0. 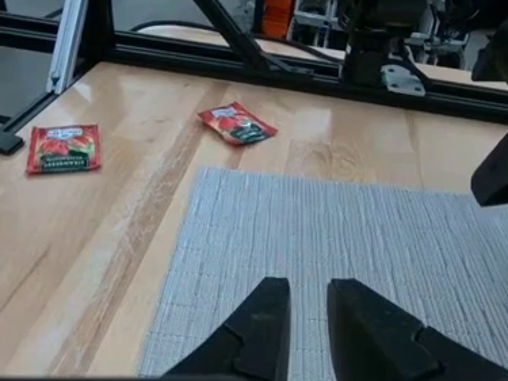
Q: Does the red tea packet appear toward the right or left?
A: Left.
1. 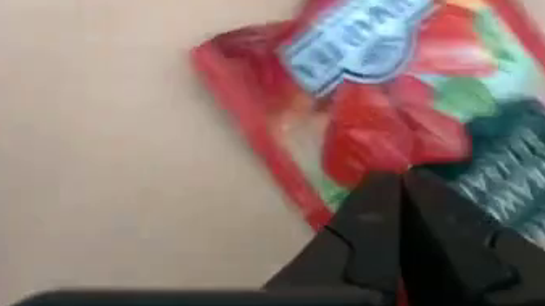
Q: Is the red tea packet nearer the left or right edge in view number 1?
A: Right.
